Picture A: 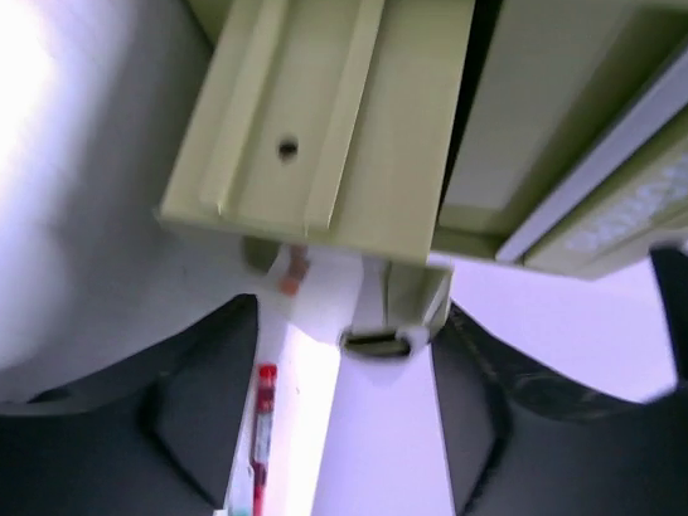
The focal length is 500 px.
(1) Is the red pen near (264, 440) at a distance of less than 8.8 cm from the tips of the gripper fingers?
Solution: No
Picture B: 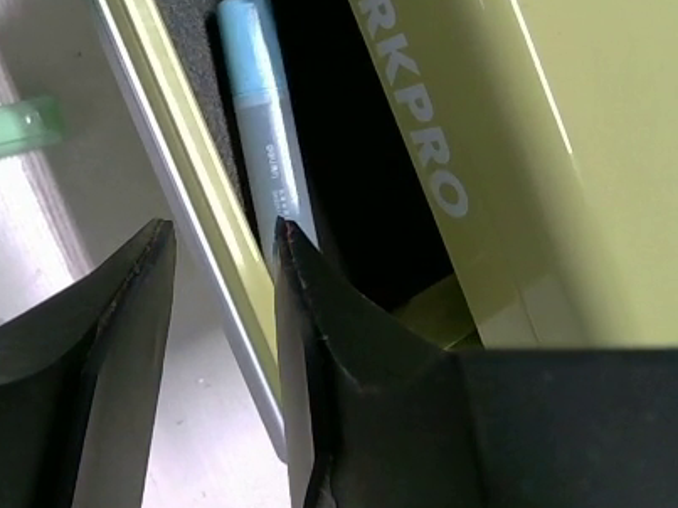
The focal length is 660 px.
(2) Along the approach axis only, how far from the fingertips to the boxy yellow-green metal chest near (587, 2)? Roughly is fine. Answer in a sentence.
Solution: The forward offset of the boxy yellow-green metal chest near (587, 2) from the gripper's fingertips along the approach axis is 8 cm.
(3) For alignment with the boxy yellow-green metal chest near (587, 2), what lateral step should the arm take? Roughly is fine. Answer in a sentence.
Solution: The left/right gap between the gripper fingers and the boxy yellow-green metal chest near (587, 2) measures 11 cm to the right.
